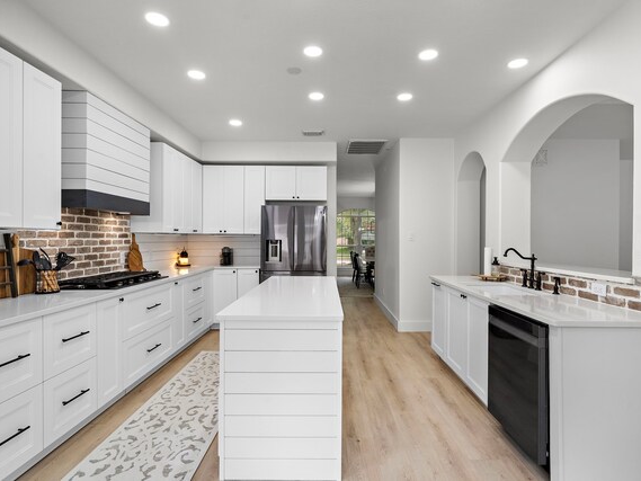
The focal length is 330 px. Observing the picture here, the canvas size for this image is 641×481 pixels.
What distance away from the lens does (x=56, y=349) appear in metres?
2.03

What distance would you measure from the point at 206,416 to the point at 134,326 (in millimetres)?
987

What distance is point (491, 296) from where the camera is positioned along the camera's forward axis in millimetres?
2316

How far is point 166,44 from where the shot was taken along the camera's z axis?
8.04 ft

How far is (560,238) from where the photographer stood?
408 cm

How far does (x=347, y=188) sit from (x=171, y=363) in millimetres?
7304

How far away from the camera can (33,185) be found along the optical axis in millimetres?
2146

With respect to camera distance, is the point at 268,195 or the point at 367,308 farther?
the point at 367,308

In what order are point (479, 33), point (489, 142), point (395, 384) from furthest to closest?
point (489, 142) → point (395, 384) → point (479, 33)

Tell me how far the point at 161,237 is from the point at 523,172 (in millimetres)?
4446

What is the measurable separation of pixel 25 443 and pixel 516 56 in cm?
403

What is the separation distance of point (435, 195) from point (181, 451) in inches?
159

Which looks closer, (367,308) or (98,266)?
(98,266)

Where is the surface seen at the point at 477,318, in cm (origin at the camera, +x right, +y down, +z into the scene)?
(121, 60, 253)

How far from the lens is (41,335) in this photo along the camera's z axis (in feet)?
6.30

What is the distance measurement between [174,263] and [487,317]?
420 cm

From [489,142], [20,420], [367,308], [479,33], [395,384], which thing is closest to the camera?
[20,420]

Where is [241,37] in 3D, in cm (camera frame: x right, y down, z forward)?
(-55, -142, 235)

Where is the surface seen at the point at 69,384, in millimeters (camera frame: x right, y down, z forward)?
(-1554, 895, 2120)

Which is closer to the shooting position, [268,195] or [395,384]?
[395,384]

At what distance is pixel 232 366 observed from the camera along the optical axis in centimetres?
170

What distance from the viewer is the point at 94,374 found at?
2.34 m

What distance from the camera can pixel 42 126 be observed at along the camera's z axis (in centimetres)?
219
